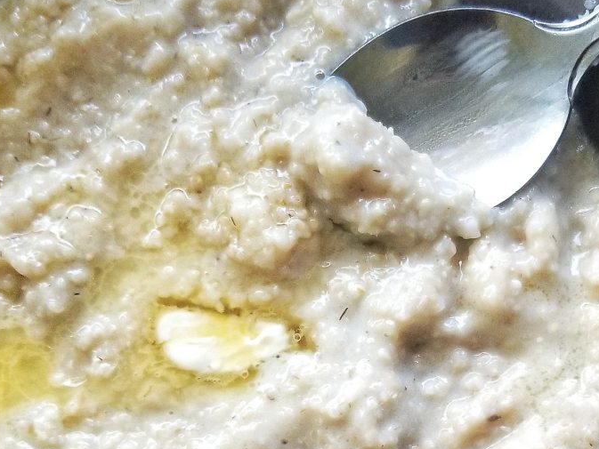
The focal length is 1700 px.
Along the viewing direction, how far away is the spoon bowl located at (472, 91), in m?
0.359 m
Need depth of the butter pat located at (218, 340) from the camera. Use m.
0.361 m
Estimate how far from the lens the surface at (380, 24) is. Use m.
0.361 m
Distance from the spoon bowl located at (472, 91) to the butter pat located at (218, 340), in m?
0.075 m
